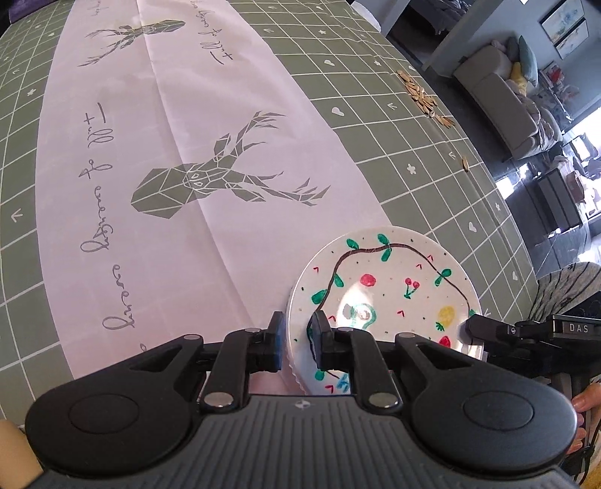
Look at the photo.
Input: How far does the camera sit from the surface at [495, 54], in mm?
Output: Approximately 1516 mm.
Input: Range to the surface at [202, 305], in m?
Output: Approximately 0.179 m.
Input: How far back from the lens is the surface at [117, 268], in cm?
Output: Approximately 16.6 cm.
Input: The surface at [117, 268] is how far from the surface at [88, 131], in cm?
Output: Approximately 14.3 cm.
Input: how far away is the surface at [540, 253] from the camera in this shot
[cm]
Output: Approximately 175.4 cm.
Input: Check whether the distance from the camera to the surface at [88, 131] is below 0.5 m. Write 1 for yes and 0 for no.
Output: 1
